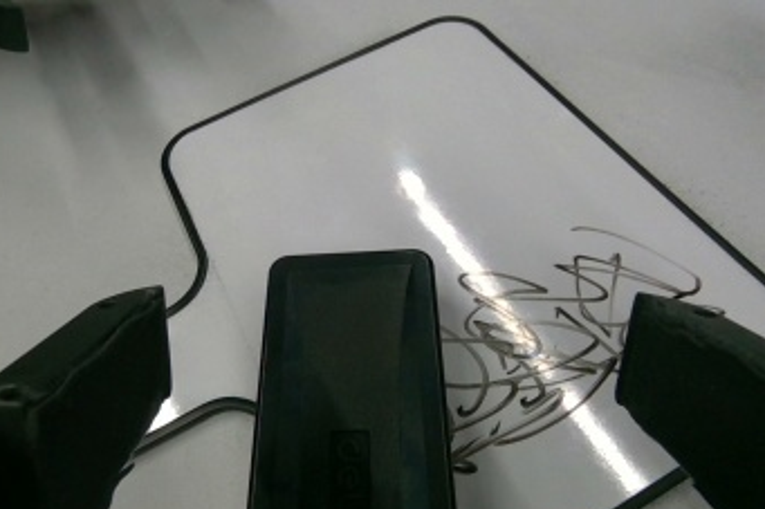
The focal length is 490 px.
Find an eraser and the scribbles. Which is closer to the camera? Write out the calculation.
Eraser: at (351, 380), depth ≈ 12.7 cm
Scribbles: at (541, 337), depth ≈ 15.5 cm
Comparison: 12.7 < 15.5
Closer to the camera: eraser
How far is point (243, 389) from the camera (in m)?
0.159
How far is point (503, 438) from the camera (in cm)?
14.3
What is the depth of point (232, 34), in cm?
25.4
